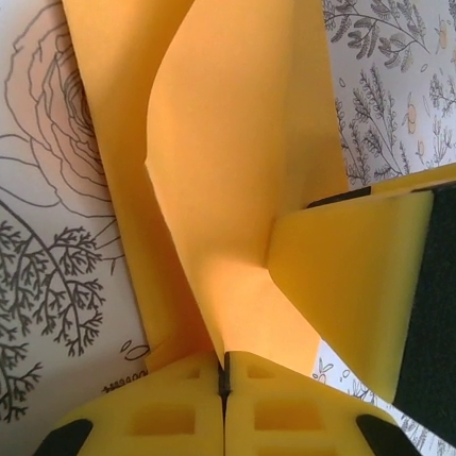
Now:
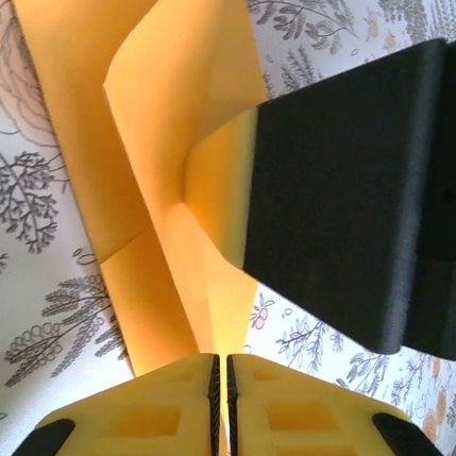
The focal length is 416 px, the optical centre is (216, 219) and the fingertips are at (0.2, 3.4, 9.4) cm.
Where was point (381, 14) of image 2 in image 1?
[450, 22]
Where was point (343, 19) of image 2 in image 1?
[415, 31]
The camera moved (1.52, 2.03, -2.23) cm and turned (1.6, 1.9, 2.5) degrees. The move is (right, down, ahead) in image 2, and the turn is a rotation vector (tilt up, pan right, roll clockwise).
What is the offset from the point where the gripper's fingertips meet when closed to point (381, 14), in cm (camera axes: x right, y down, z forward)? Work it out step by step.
In image 1: (450, 22)
Lens distortion: small
Corrected for the turn = (450, 22) rotated by (-1.6, -1.9, -2.5) degrees = (421, 30)
Disparity in x = 421 - 381 = 40 px
Pixels from centre = 421 - 216 = 205 px
Depth = (focal length × move right - pixels from centre × move ahead) / disparity = (416 × 1.52 - 205 × (-2.23)) / 40 = (632.32 - (-457.15)) / 40 = 1089.47 / 40 = 27.2 cm
Right of the camera ≈ 10.9 cm
Down from the camera ≈ -13.6 cm
Offset = (right, down, depth) - fingertips = (10.9, -13.6, 27.2) - (0.2, 3.4, 9.4) = (10.7, -17.0, 17.8) cm
Between the fingers? no
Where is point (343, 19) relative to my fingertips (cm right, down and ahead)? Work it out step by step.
In image 1: (415, 31)
Lens distortion: small
Corrected for the turn = (415, 31) rotated by (-1.6, -1.9, -2.5) degrees = (388, 40)
Disparity in x = 388 - 343 = 45 px
Pixels from centre = 388 - 216 = 172 px
Depth = (focal length × move right - pixels from centre × move ahead) / disparity = (416 × 1.52 - 172 × (-2.23)) / 45 = (632.32 - (-383.56)) / 45 = 1015.88 / 45 = 22.6 cm
Right of the camera = (x - centre x) × depth / focal length = (343 - 216) × 22.6 / 416 = 6.9 cm
Down from the camera = (y - centre y) × depth / focal length = (19 - 219) × 22.6 / 416 = -10.9 cm
Offset = (right, down, depth) - fingertips = (6.9, -10.9, 22.6) - (0.2, 3.4, 9.4) = (6.7, -14.3, 13.2) cm
Between the fingers? no
